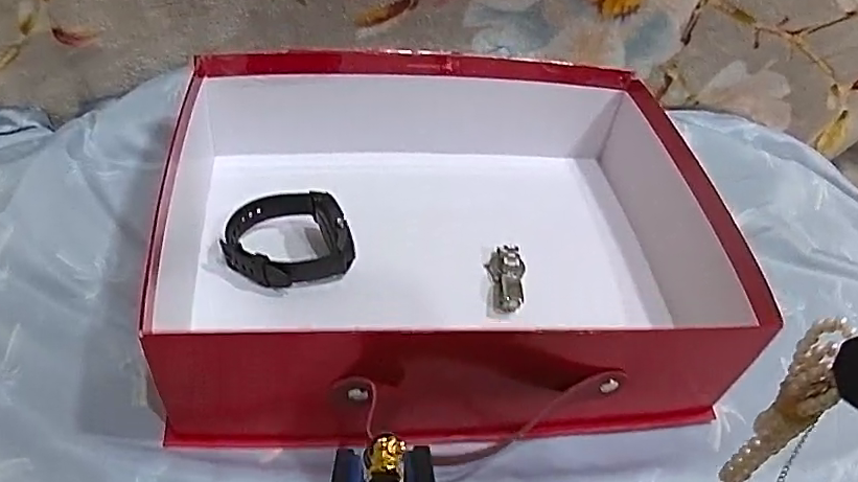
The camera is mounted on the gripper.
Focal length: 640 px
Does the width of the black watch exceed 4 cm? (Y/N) Y
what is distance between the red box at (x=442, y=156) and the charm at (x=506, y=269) roughly 13.0 cm
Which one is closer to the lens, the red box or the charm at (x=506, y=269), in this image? The closer one is the charm.
